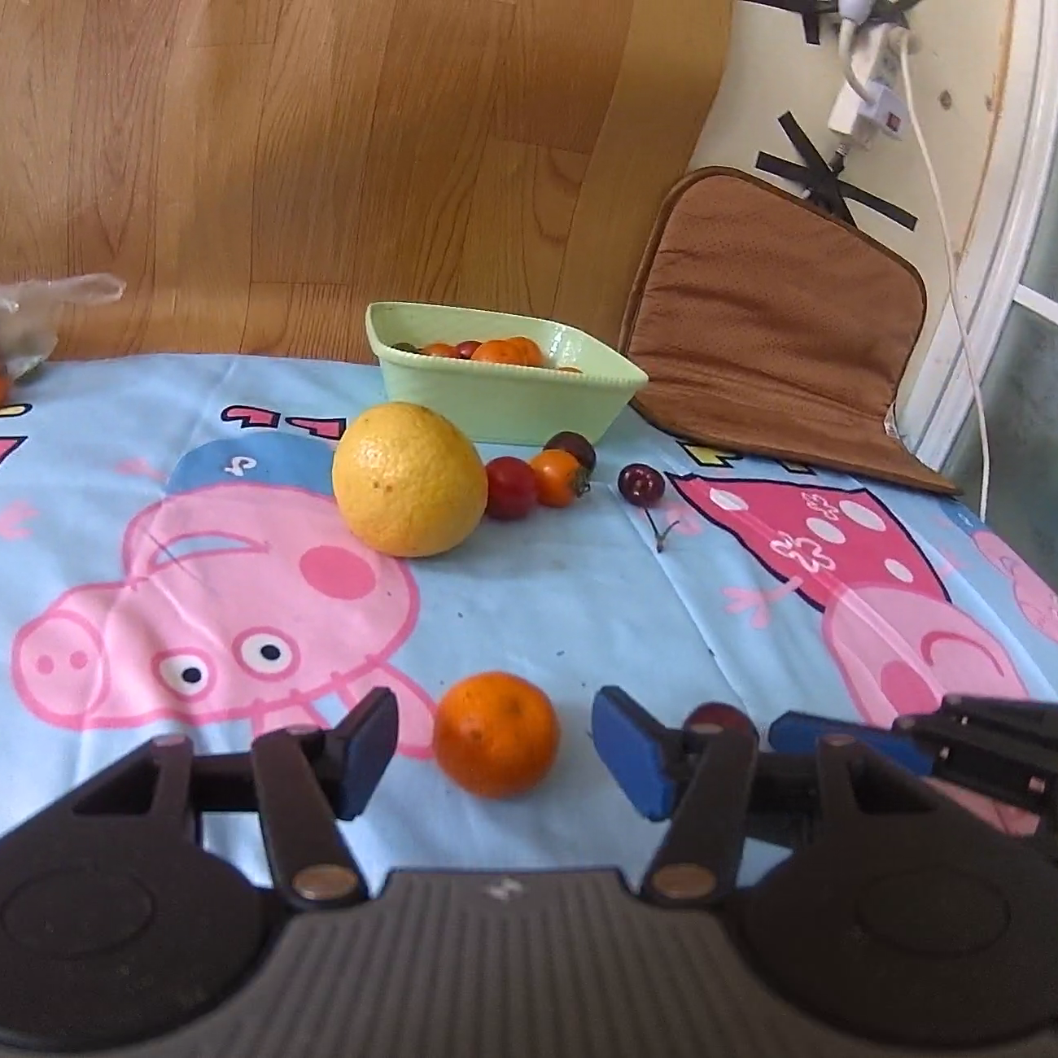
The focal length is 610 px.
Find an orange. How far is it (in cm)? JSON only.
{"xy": [496, 725], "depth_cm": 15.3}
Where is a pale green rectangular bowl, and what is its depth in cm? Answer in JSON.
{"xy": [496, 402], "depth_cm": 33.5}
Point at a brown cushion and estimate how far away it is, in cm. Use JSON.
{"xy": [771, 328], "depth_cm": 52.8}
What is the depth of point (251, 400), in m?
0.35
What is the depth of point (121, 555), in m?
0.22
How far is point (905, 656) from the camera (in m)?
0.26
